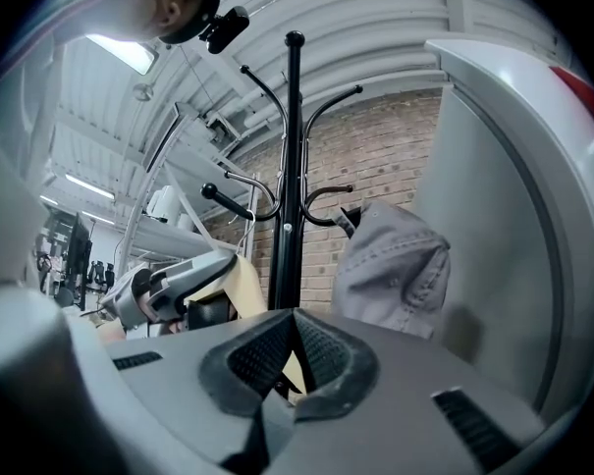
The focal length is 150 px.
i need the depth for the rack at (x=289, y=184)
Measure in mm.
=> That's 225mm.
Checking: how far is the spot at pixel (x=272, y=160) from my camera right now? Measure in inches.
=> The depth is 44.5in.
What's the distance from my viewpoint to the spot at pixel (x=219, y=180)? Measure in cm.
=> Roughly 86.7cm from the viewpoint.
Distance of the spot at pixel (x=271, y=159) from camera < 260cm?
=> yes
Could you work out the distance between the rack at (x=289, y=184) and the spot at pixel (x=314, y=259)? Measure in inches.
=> Estimated: 21.6in.
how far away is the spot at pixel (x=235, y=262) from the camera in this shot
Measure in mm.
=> Its depth is about 166mm.
